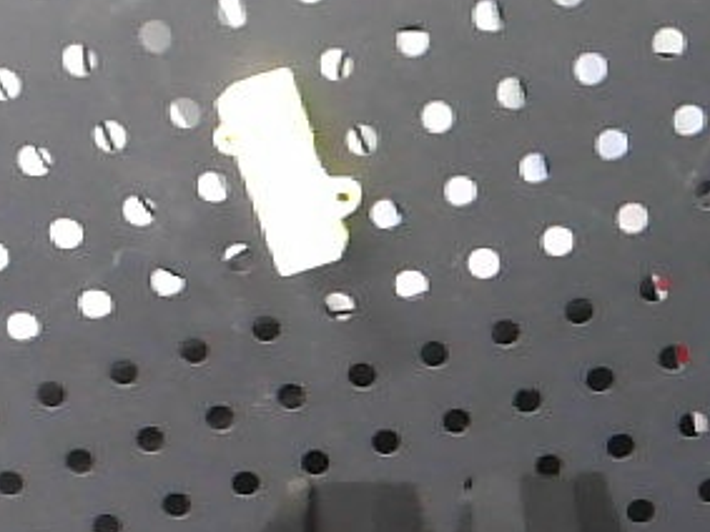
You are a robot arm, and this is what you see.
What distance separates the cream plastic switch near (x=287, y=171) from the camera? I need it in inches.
9.1 inches, roughly.

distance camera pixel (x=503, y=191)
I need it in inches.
The depth is 9.7 inches.

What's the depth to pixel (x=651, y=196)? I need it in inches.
Approximately 9.6 inches.

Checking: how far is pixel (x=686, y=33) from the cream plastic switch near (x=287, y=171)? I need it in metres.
My estimate is 0.082 metres.

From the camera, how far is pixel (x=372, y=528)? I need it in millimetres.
I'd estimate 102 millimetres.

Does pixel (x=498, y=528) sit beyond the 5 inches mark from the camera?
nope

